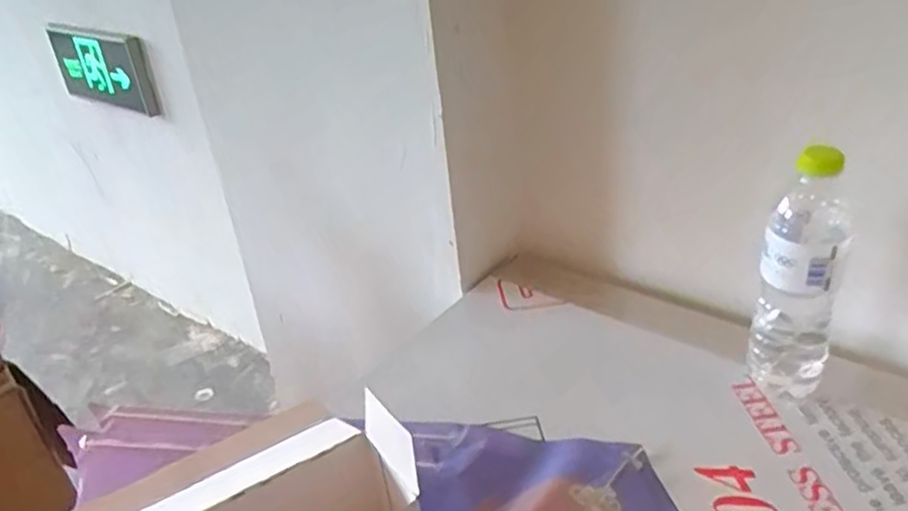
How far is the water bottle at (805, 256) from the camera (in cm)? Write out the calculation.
Edge pixels: (826, 144), (775, 393)
Physical size ≈ 21.1 cm
Size in the image = sqrt((826 - 775)^2 + (393 - 144)^2) = 254 px
Focal length ≈ 710 px
Distance = focal length * physical size / size in the image = 710 * 21.1 / 254 = 59.0 cm
